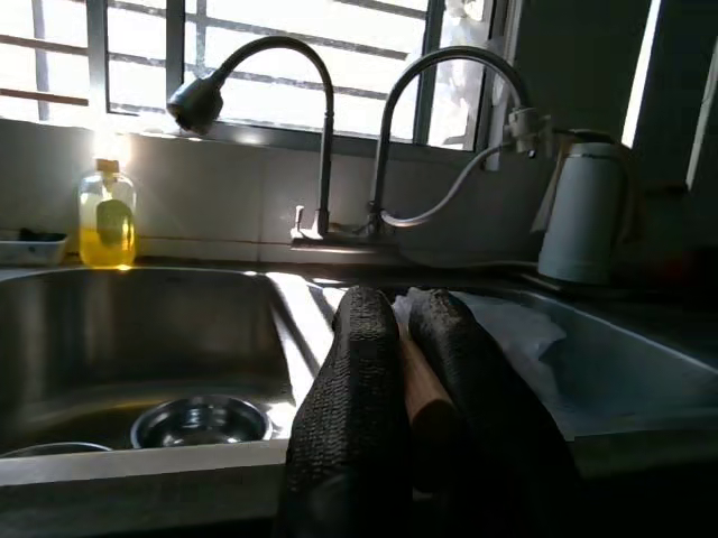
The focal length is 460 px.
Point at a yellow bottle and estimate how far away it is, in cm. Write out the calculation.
Position in the image: (108, 196)
Opposite edges: (107, 160), (107, 267)
Span in pixels = 267 - 160 = 107 px
Actual span ≈ 14.9 cm
Distance from the camera = focal length * actual span / span in pixels = 460 * 14.9 / 107 = 64.1 cm
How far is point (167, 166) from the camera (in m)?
0.699
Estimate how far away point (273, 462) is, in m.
0.260
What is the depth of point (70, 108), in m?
0.734
